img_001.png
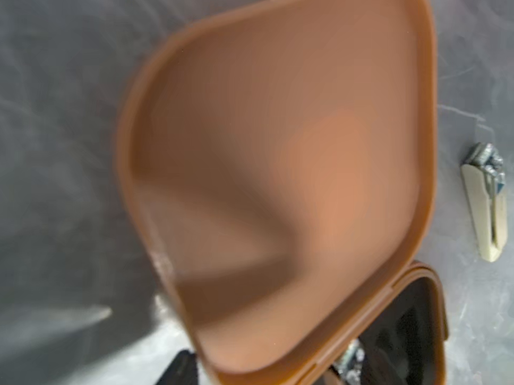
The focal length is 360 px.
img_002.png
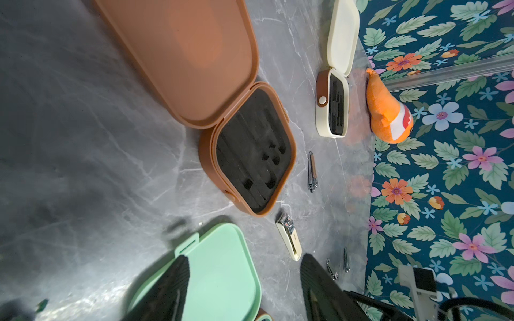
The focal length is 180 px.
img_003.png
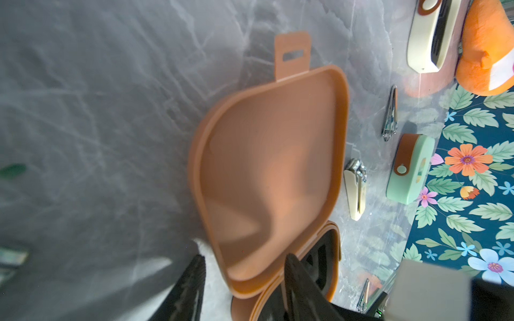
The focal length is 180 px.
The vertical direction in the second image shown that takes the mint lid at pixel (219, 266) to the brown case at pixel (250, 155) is up.
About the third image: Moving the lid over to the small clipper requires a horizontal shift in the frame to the right.
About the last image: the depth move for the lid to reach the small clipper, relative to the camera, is farther
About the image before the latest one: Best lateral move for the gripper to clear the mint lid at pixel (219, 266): right.
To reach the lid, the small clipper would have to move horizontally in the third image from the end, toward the left.
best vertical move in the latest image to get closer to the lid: up
